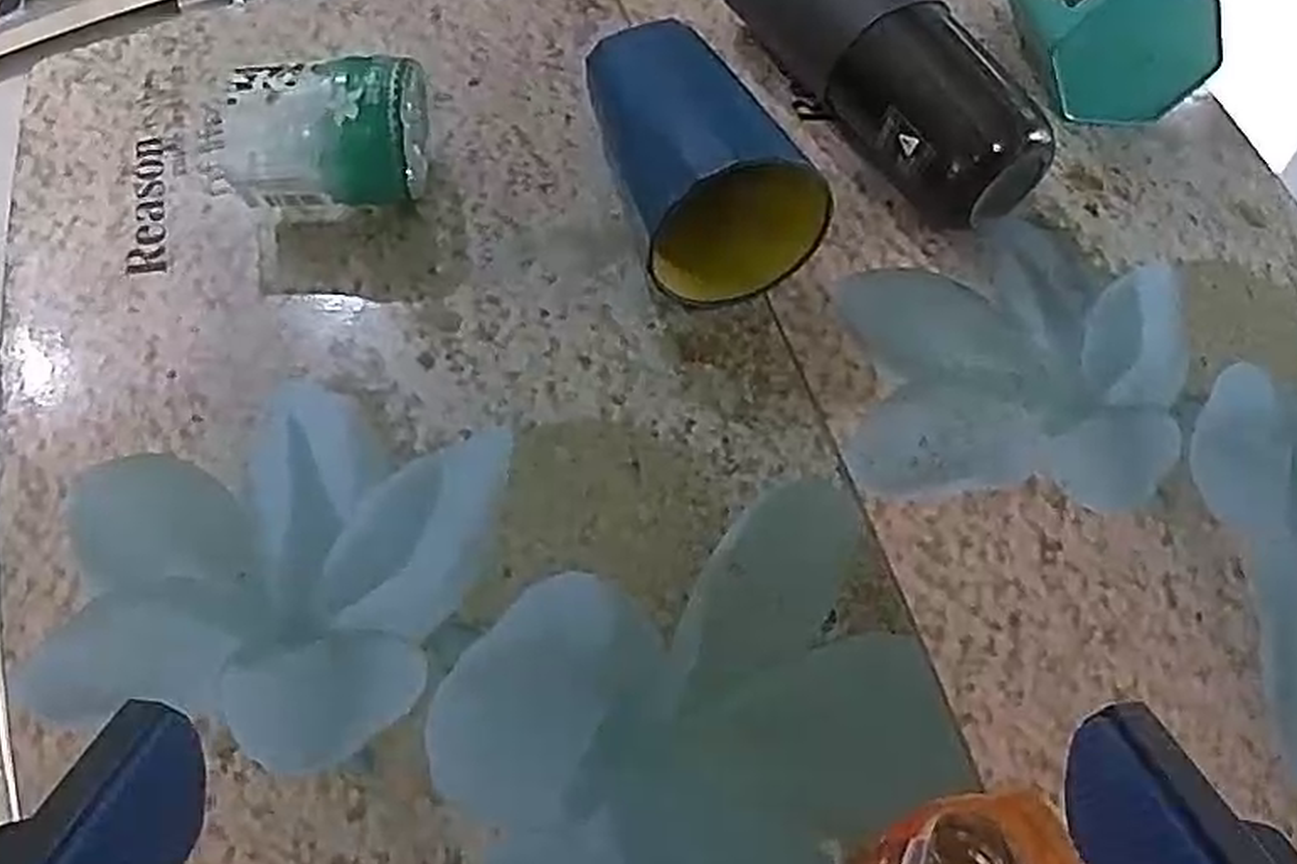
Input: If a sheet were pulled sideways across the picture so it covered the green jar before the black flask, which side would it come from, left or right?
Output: Left.
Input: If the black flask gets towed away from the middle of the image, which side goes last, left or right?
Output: Left.
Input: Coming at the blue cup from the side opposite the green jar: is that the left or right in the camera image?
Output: Right.
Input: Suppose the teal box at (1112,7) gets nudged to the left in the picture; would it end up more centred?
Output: Yes.
